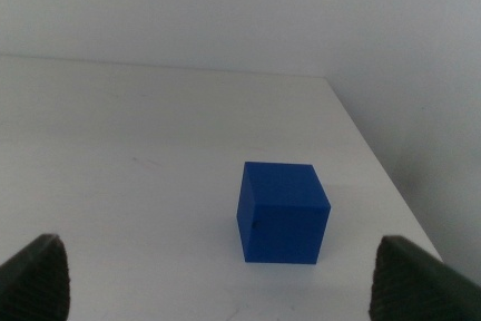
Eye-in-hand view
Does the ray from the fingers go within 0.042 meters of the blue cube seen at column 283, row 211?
No

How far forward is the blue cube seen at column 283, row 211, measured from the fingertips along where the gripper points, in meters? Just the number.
0.186

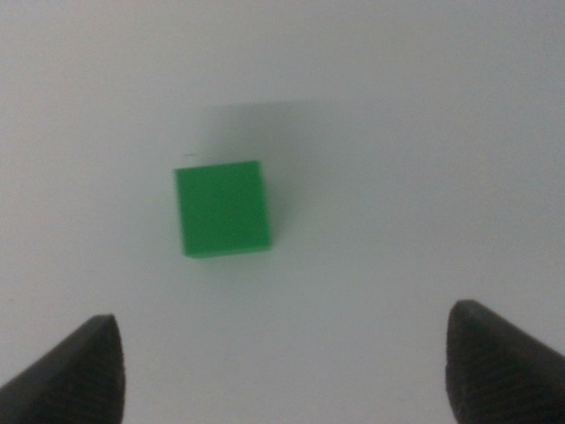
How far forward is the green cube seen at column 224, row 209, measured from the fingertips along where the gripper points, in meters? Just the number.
0.172

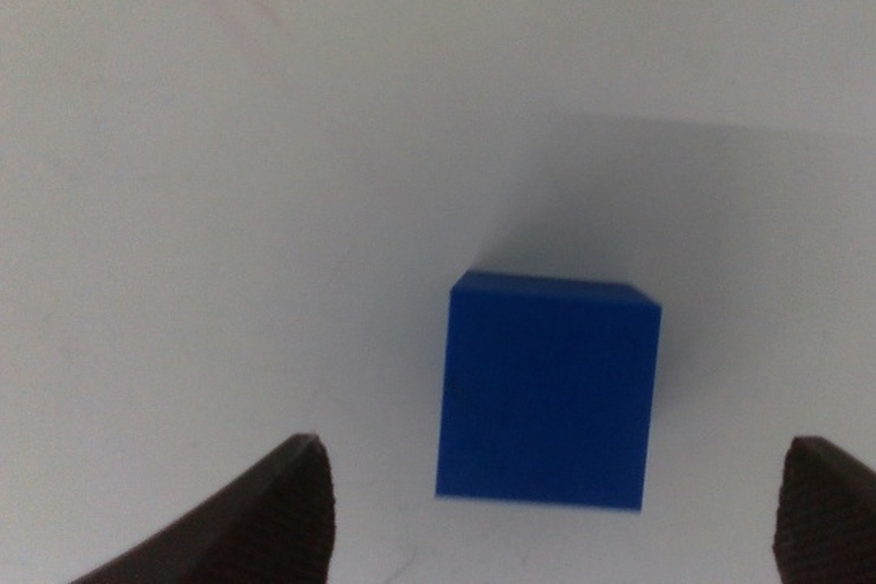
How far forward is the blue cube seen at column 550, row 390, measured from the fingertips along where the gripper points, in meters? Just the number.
0.049

